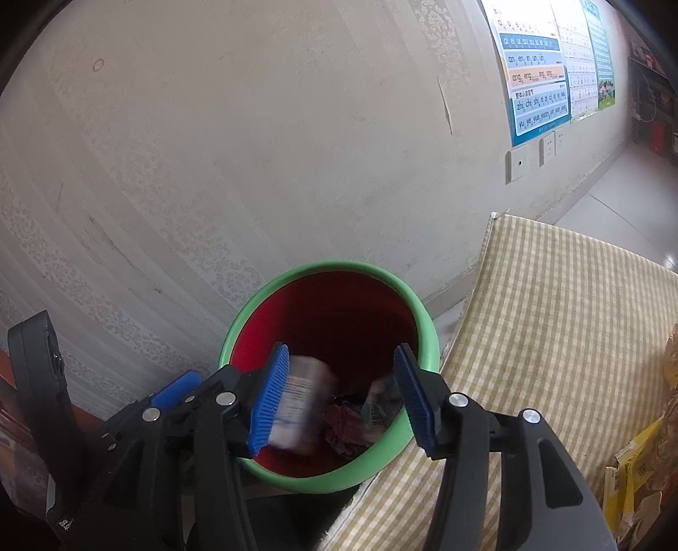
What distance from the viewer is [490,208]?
0.55 m

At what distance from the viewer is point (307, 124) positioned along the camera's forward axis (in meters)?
0.31

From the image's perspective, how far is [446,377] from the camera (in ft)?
0.65

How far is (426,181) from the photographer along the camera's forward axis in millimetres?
441

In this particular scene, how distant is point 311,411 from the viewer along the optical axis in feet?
0.88

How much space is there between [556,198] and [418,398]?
3.262ft

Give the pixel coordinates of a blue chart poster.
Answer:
(538, 80)

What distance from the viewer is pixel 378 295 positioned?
28.0cm

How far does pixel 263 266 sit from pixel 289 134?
0.22 meters

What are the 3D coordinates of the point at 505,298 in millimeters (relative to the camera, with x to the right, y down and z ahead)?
(161, 12, 217)

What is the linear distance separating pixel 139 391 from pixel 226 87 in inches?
28.15

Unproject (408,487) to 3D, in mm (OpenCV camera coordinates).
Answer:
(53, 156, 152)

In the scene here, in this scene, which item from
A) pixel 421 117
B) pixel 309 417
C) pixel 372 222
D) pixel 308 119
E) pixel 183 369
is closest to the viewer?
pixel 309 417

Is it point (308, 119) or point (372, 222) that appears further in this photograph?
point (372, 222)

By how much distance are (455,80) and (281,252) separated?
0.44 m

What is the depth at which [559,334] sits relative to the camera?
170 millimetres

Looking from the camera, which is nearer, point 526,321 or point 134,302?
point 526,321

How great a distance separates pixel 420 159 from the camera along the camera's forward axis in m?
0.41
